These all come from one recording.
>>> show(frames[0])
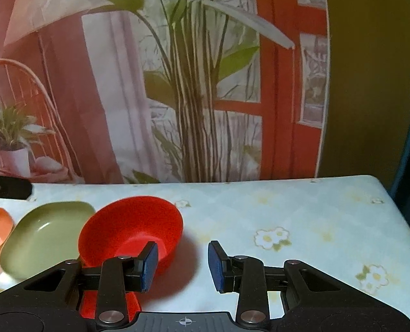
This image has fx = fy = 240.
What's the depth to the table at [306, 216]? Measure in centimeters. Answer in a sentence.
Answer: The distance between the lens and the table at [306, 216] is 30.4 cm.
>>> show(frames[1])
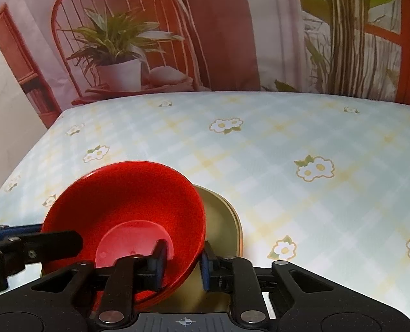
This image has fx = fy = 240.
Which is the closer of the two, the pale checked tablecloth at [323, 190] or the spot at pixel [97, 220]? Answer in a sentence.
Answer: In the depth comparison of the pale checked tablecloth at [323, 190] and the spot at pixel [97, 220], the closer one is the spot at pixel [97, 220].
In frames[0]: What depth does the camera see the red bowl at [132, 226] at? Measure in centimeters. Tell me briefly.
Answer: The depth of the red bowl at [132, 226] is 28.5 cm.
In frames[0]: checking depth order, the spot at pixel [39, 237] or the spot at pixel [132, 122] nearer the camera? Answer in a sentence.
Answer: Of the two, the spot at pixel [39, 237] and the spot at pixel [132, 122], the one nearest the camera is the spot at pixel [39, 237].
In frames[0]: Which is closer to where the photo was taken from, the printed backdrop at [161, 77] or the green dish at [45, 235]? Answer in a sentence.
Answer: Of the printed backdrop at [161, 77] and the green dish at [45, 235], the lower depth value goes to the green dish.
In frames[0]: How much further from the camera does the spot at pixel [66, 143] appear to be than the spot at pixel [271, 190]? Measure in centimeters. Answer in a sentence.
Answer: The spot at pixel [66, 143] is farther from the camera than the spot at pixel [271, 190] by 10.7 cm.
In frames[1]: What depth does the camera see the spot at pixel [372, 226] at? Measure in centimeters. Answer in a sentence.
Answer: Measured from the camera, the spot at pixel [372, 226] is 18.0 cm away.
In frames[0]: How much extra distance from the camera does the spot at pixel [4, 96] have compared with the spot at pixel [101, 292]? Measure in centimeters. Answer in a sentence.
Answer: The camera's distance to the spot at pixel [4, 96] is greater than its distance to the spot at pixel [101, 292] by 34.9 cm.
